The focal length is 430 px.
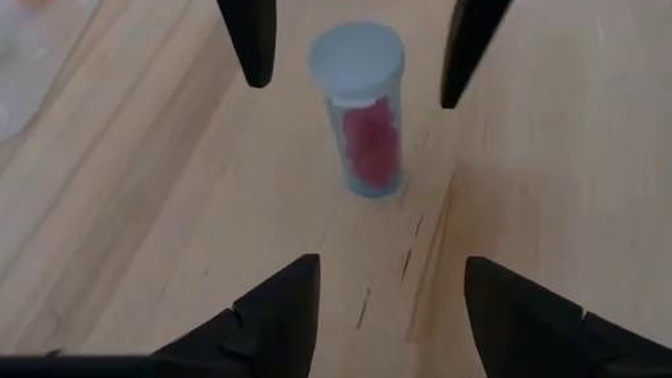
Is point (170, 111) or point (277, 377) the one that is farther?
point (170, 111)

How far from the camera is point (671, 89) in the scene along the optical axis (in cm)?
17.2

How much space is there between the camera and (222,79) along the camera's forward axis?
21.4 centimetres

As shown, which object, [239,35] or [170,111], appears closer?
[239,35]

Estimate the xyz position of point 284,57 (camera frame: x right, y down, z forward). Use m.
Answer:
(-0.025, -0.065, 0.216)

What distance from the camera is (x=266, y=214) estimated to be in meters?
0.17

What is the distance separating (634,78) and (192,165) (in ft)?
0.64

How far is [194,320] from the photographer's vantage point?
6.02 inches

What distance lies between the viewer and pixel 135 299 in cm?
16.1

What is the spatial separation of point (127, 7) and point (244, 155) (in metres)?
0.14

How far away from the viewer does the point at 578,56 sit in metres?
0.19

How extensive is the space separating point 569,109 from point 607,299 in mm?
81

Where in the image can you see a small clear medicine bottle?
(361, 114)

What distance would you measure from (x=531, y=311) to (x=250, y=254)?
0.11 meters

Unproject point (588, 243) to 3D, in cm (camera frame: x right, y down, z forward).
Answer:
(8.9, 1.9, 14.5)

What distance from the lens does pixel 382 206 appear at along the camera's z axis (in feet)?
0.54

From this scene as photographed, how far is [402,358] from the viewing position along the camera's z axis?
135mm
